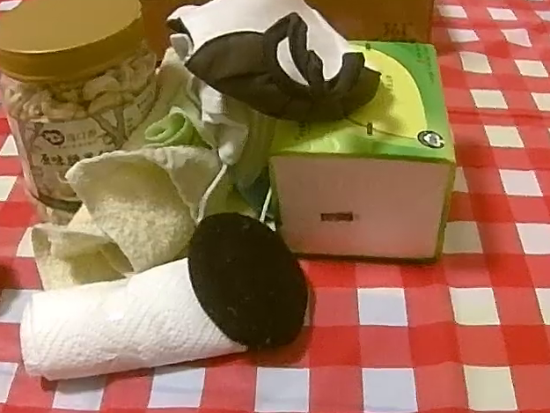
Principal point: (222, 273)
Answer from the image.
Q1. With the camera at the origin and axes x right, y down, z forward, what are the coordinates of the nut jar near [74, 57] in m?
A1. (-0.085, -0.119, 0.335)

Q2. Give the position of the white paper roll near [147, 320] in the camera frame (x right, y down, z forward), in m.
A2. (-0.044, 0.021, 0.336)

